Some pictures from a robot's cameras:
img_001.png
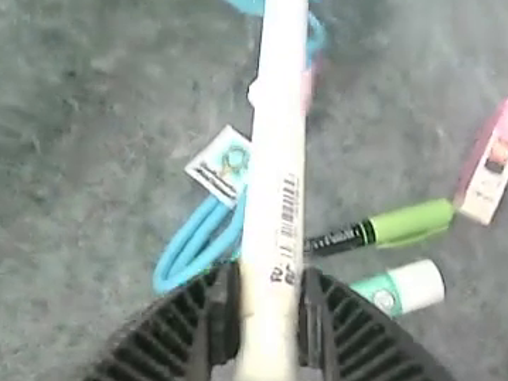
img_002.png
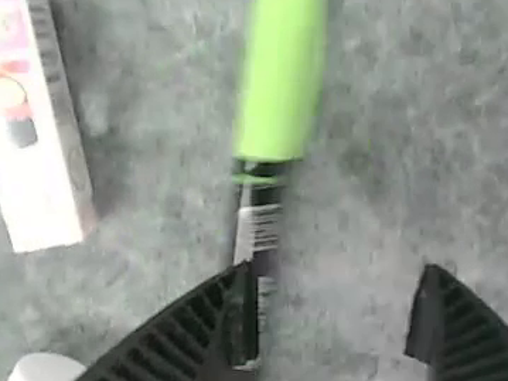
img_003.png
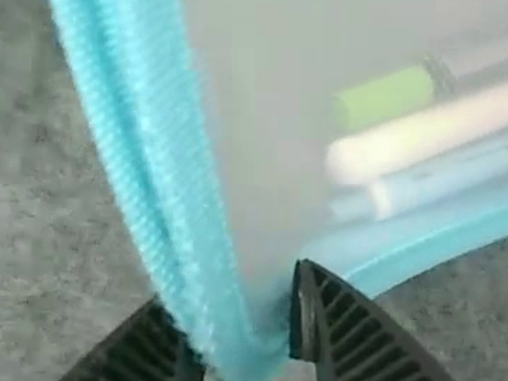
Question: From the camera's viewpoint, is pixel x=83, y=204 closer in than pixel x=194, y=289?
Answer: Nope.

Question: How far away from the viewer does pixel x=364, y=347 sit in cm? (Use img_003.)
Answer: Around 10.6 cm.

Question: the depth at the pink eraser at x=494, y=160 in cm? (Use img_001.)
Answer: Around 29.6 cm.

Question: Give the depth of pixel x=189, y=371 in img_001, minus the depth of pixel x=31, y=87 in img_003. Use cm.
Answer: -8.6 cm.

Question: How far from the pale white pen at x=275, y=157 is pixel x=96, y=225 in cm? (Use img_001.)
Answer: Around 15.6 cm.

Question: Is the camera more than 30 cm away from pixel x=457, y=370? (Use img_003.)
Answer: Nope.

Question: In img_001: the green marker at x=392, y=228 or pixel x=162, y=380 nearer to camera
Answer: Pixel x=162, y=380.

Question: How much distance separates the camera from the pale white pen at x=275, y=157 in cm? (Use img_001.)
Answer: Around 15.7 cm.

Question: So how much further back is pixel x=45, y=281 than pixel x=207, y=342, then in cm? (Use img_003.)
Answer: Around 7.7 cm.

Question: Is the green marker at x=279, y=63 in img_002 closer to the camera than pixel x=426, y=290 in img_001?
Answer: Yep.

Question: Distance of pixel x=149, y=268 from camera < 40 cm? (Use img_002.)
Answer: Yep.

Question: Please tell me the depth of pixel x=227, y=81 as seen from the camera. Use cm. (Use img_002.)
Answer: Around 15.5 cm.

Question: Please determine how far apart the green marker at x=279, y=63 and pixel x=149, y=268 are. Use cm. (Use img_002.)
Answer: Around 6.2 cm.

